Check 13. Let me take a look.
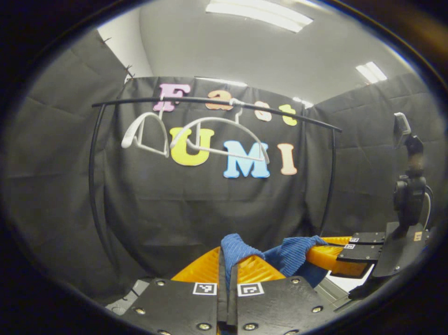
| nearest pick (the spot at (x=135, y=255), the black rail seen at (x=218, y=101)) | the black rail seen at (x=218, y=101) |
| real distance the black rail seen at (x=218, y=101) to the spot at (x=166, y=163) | 675 millimetres |
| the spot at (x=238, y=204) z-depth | 988 millimetres |
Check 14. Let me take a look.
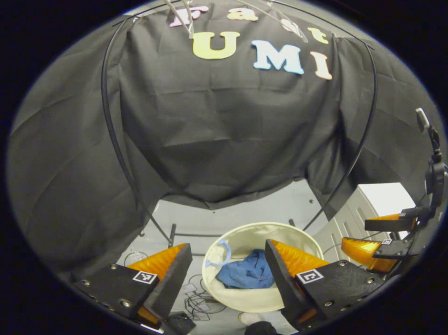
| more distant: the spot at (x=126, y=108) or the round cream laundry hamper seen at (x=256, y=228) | the spot at (x=126, y=108) |
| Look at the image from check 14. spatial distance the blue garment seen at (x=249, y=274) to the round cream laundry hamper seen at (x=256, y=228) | 317 millimetres |
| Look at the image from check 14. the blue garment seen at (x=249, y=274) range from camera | 541 millimetres |
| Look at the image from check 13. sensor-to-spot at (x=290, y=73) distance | 1859 millimetres |
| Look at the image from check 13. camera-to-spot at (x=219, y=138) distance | 1060 millimetres |
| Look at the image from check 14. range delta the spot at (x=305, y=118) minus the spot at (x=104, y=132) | 256 millimetres |
